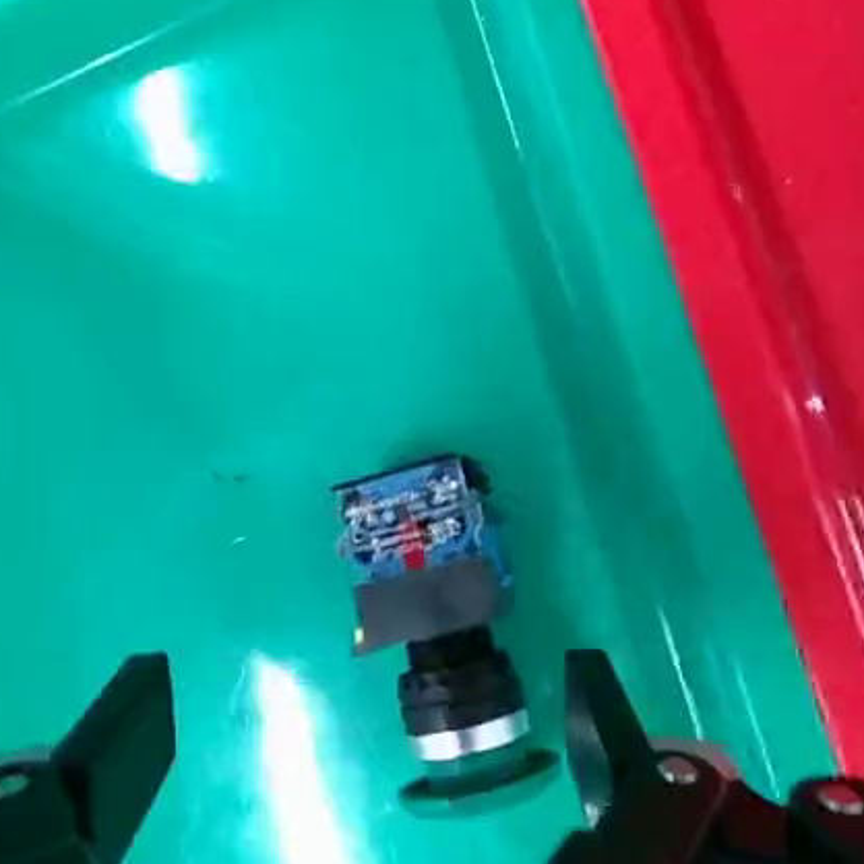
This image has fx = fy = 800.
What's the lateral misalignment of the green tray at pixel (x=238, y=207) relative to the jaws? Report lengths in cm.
Roughly 4.6cm to the left for the green tray at pixel (x=238, y=207).
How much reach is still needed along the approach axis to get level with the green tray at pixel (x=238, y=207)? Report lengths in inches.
The green tray at pixel (x=238, y=207): 3.9in.
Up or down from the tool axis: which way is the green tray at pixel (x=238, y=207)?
For pointing at the green tray at pixel (x=238, y=207), the required vertical shift in gripper coordinates is up.
